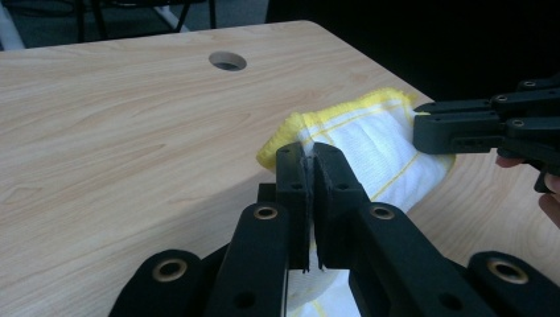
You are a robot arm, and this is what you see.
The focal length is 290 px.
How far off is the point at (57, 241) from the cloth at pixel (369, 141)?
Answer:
Around 19.9 cm.
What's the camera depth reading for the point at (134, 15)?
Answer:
Approximately 166.5 cm.
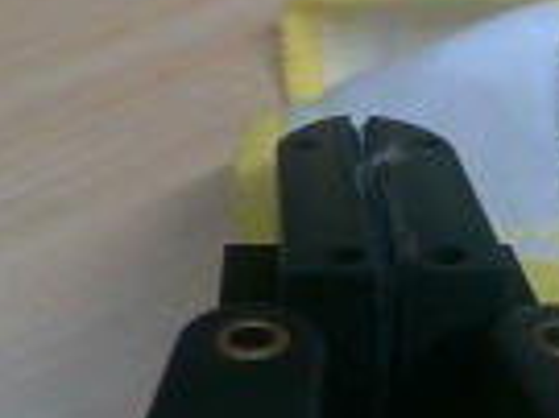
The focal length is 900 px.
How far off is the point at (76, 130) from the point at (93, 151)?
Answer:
Around 0.6 cm.
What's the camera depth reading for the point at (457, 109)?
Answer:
Approximately 10.9 cm.
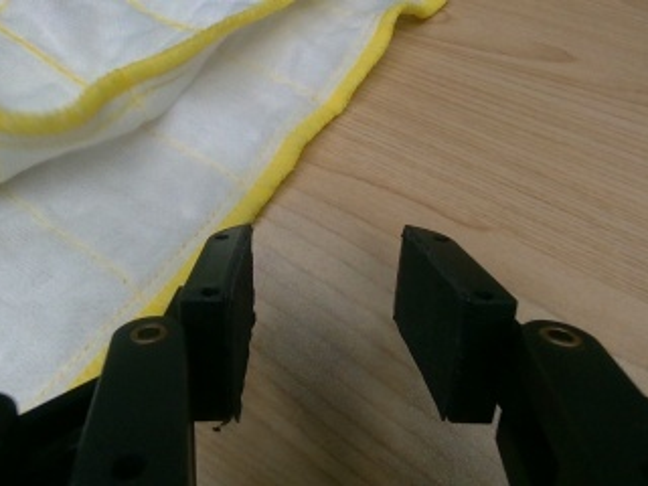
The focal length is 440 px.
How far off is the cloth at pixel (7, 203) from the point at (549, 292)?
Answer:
Around 16.5 cm.
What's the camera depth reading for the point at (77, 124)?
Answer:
Approximately 14.2 cm.
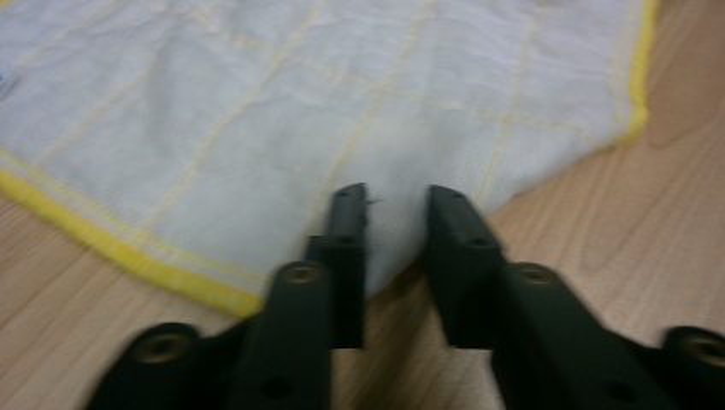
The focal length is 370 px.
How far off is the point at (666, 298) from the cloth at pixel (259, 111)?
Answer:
Around 14.4 cm.
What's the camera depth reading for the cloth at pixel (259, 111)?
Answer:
Approximately 13.9 cm.
